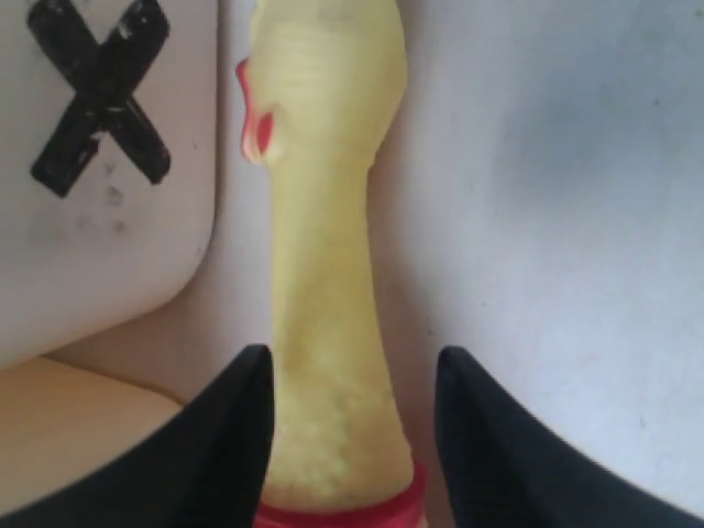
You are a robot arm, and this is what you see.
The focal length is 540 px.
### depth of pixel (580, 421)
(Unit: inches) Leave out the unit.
6.0

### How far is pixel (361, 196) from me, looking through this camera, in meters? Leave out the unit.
0.144

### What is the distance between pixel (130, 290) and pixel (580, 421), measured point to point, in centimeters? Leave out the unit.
13.5

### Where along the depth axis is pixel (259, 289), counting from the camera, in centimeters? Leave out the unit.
19.2

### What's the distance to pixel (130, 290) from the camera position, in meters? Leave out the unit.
0.163

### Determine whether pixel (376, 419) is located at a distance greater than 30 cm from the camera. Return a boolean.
false

